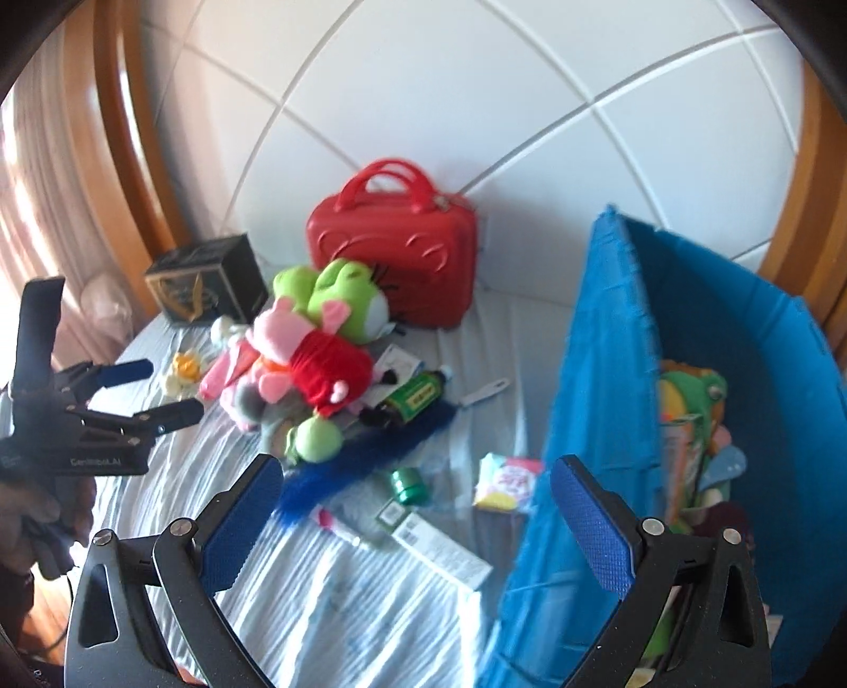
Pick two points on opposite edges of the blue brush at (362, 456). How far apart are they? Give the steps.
Real size ~ 5.8 cm
Endpoints: (351, 438), (372, 472)
Size in the image = sqrt((372 - 351)**2 + (472 - 438)**2) = 40 px
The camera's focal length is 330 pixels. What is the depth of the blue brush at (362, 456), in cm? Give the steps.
Distance = focal length * real size / size in the image = 330 * 5.8 / 40 = 47.9 cm
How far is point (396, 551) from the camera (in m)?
0.37
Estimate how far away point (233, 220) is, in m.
0.76
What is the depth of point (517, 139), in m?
0.46
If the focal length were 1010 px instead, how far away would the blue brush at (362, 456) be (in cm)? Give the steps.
Distance = focal length * real size / size in the image = 1010 * 5.8 / 40 = 146.4 cm
